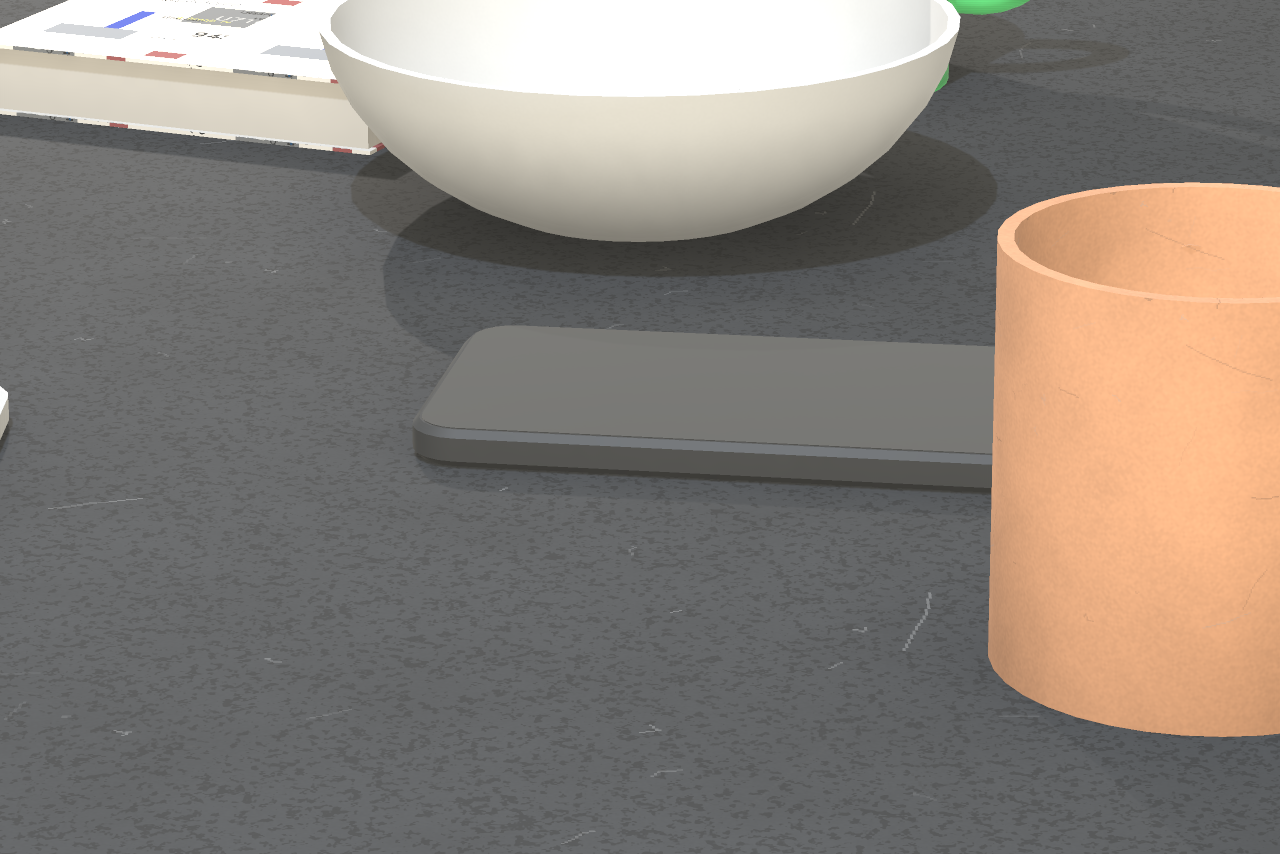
As far as I can tell, the phone near (x=715, y=408) is 926 mm from the camera.
Relative to the camera, the bowl near (x=646, y=138) sits at a depth of 1024 mm.
Relative to the camera, the mug near (x=1140, y=457) sits at a depth of 764 mm.
Of the surface at (x=333, y=565) and the surface at (x=119, y=258), the one nearer the lens is the surface at (x=333, y=565).
The surface at (x=474, y=64) is at a depth of 1146 mm.
Of the surface at (x=357, y=186) and the surface at (x=1019, y=280), the one with the larger depth is the surface at (x=357, y=186).
The direct distance between the surface at (x=119, y=258) and the bowl near (x=646, y=138) works out to 135 mm.
The Euclidean distance from the phone near (x=715, y=408) to the mug near (x=1140, y=457) measures 176 mm.
